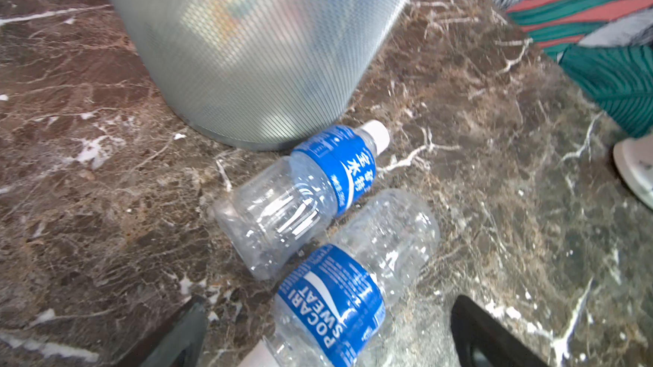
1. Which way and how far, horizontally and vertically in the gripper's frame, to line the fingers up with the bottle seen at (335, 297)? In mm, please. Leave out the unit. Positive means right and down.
[6, 44]
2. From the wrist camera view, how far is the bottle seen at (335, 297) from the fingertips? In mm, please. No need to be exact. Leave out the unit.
59
